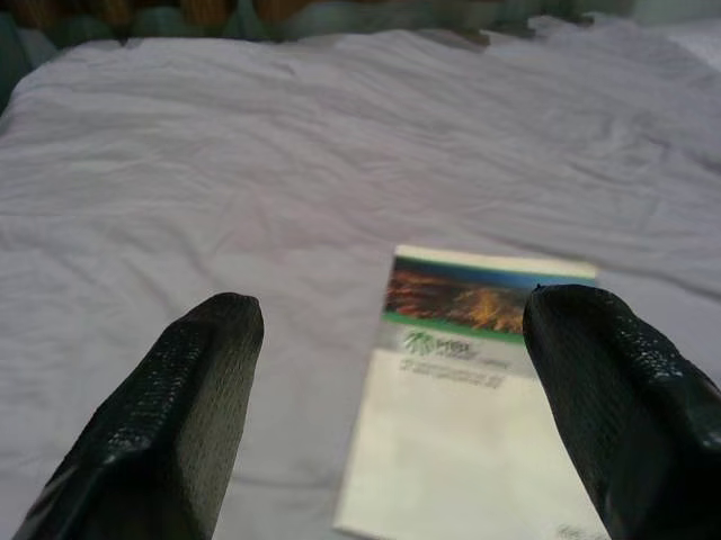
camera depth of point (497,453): 13 inches
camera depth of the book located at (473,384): 14 inches
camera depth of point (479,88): 32 inches
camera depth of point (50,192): 21 inches
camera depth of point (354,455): 13 inches
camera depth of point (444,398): 14 inches
